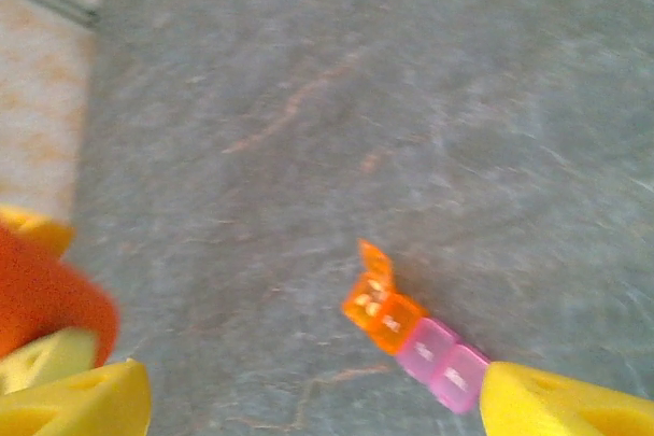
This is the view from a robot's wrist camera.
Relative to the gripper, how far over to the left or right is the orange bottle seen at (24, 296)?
left by 3.8 inches
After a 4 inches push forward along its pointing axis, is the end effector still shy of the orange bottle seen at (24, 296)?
nope
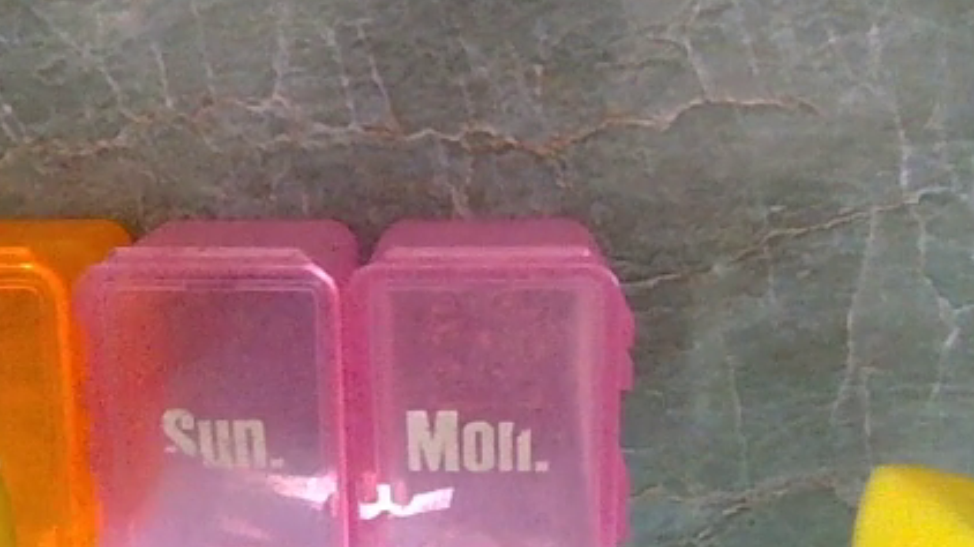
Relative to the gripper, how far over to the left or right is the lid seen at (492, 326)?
right by 0.2 inches
